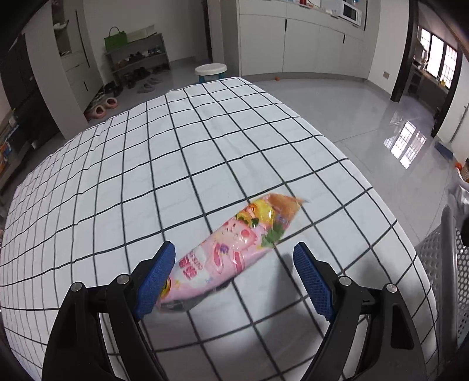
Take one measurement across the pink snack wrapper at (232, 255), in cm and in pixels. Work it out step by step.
Actual span ≈ 3.2 cm
Edges: (214, 232), (244, 270)
Span in the image = sqrt((244 - 214)^2 + (270 - 232)^2) = 48 px
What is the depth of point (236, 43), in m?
1.004
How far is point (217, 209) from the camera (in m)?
0.149
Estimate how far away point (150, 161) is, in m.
0.186
